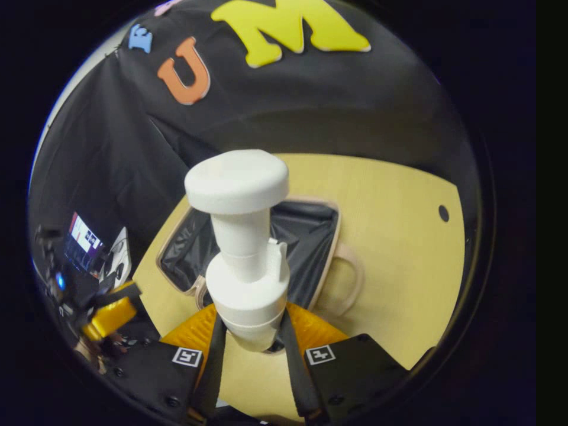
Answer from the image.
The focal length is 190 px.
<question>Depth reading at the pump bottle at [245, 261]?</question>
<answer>Approx. 7.3 cm.</answer>
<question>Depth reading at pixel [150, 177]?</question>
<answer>Approx. 74.4 cm.</answer>
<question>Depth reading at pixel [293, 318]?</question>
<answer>Approx. 10.6 cm.</answer>
